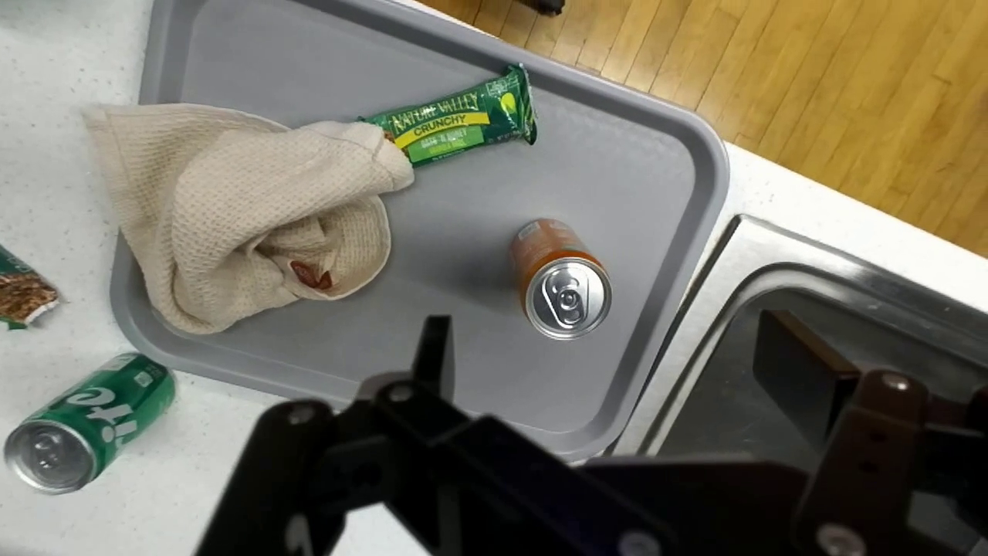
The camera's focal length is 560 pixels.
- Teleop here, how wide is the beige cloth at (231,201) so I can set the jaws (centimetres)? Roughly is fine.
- Around 19 cm, I'd say.
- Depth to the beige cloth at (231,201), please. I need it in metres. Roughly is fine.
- 0.34 m or so.
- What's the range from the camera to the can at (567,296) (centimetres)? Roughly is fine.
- Around 34 cm.
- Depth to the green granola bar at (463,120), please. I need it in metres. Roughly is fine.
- That's 0.38 m.
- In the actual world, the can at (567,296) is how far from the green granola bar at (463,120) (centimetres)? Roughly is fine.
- Roughly 14 cm in a straight line.
